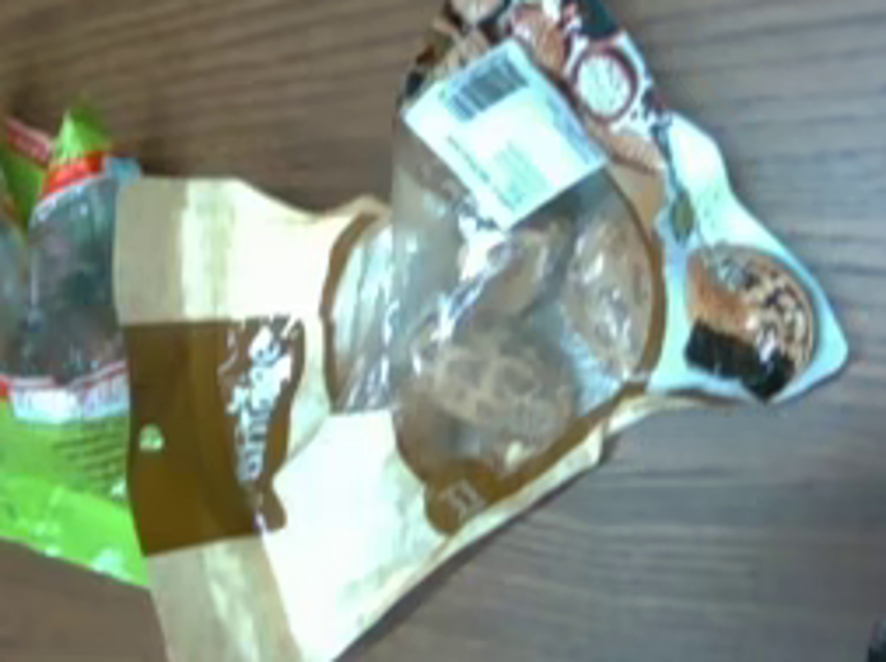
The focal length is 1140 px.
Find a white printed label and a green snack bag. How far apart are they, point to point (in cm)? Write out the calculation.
White printed label: at (492, 120), depth: about 31.7 cm
Green snack bag: at (8, 436), depth: about 39.0 cm
Difference in the image plane: about 18.3 cm
Depth difference = 39.0 - 31.7 = 7.3 cm
Distance = sqrt(difference in the image plane^2 + depth difference^2) = sqrt(18.3^2 + 7.3^2) = 19.7 cm
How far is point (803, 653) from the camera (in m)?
0.31
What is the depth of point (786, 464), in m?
0.32
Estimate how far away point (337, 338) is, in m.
0.34
